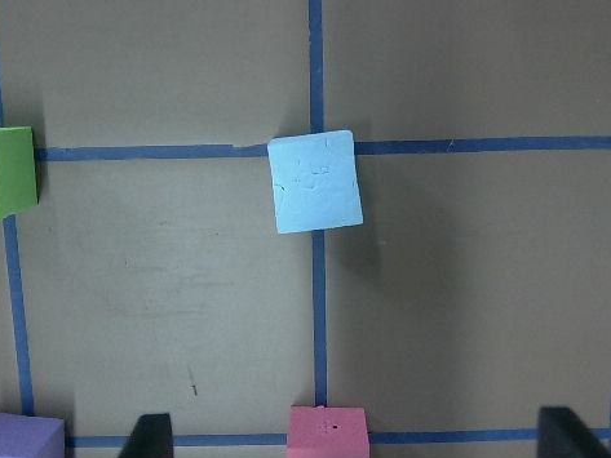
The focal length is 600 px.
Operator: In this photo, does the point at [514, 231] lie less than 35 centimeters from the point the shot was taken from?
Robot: no
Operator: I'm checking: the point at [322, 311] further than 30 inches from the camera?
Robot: no
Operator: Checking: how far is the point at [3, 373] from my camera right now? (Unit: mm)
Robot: 485
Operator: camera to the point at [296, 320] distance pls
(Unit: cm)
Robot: 47
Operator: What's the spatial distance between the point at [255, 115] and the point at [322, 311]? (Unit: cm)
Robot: 16
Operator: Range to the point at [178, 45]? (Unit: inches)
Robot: 17
